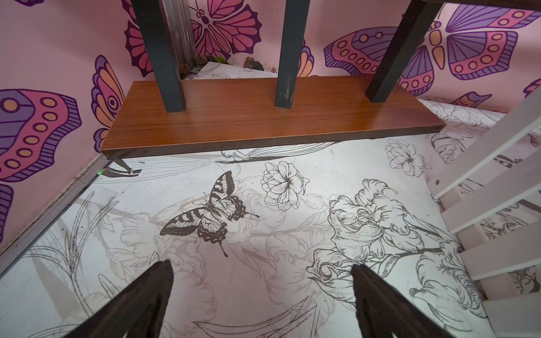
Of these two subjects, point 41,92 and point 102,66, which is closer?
point 41,92

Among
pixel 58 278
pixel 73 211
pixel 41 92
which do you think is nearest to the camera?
pixel 58 278

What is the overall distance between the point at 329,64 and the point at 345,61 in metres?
0.029

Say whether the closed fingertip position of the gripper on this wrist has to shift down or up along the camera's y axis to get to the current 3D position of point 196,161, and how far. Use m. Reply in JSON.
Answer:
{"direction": "up", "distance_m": 0.055}

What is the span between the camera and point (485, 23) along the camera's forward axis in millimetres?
296

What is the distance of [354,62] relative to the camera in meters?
0.374

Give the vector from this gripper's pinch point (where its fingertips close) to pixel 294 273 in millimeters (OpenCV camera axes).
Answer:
(27, 36, 66)

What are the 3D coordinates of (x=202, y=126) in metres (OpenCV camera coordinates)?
(-0.078, -0.047, 0.247)

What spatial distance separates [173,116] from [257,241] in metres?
0.190

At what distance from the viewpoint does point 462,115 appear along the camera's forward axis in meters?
0.326

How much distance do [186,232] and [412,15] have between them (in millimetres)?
341

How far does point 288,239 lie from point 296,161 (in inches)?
3.77

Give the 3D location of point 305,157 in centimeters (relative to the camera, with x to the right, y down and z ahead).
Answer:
(5.6, -0.9, 24.6)

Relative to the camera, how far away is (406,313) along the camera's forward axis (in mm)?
62

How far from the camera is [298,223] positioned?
190 mm

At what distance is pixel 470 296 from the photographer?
0.519ft

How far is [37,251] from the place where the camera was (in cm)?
16.2

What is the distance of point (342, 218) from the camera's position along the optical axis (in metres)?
0.196

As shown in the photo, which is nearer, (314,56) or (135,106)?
(135,106)

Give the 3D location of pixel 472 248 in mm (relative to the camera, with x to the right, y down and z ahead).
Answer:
(193, 71, 174)

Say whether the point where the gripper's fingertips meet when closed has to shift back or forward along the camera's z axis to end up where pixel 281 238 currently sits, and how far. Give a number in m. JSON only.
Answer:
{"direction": "forward", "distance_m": 0.084}

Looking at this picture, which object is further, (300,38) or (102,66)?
(102,66)

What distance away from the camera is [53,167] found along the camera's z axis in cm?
23.5

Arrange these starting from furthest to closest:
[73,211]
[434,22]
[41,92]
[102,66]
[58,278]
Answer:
[434,22]
[102,66]
[41,92]
[73,211]
[58,278]

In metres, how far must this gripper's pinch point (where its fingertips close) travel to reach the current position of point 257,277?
0.074

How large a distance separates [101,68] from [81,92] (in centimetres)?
4.4

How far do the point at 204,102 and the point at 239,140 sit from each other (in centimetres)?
9.2
